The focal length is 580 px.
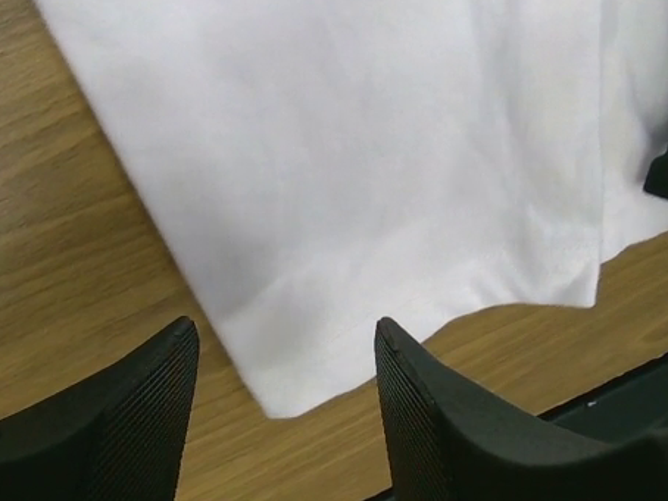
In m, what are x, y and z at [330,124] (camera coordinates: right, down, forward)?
(-0.001, -0.035, 0.159)

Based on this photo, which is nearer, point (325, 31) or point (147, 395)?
point (147, 395)

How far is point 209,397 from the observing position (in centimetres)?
19.7

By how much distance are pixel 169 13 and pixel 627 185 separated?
0.16 m

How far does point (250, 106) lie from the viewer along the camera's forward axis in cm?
15.0

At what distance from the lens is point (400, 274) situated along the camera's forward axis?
191 mm

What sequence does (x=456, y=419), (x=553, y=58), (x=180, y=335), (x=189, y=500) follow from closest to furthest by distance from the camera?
1. (x=456, y=419)
2. (x=180, y=335)
3. (x=553, y=58)
4. (x=189, y=500)

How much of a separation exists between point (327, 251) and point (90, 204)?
0.07 metres

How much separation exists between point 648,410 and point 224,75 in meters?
0.27

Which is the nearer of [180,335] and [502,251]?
[180,335]

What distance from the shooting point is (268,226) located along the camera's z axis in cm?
16.8

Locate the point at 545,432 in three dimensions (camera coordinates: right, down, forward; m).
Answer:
(0.028, 0.024, 0.078)

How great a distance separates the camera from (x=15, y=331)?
6.31 inches

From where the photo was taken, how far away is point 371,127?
0.538 ft

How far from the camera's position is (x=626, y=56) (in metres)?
0.18

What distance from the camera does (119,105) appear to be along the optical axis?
5.51 inches

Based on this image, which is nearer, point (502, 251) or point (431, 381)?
point (431, 381)

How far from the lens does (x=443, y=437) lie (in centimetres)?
7.6

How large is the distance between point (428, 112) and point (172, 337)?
96mm

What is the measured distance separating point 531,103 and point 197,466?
170 mm

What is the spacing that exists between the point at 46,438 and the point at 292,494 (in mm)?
183

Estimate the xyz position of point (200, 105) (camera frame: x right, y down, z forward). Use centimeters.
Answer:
(-3.4, -3.7, 14.5)

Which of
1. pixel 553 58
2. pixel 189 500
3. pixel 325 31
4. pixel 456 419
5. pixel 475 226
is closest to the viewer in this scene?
pixel 456 419
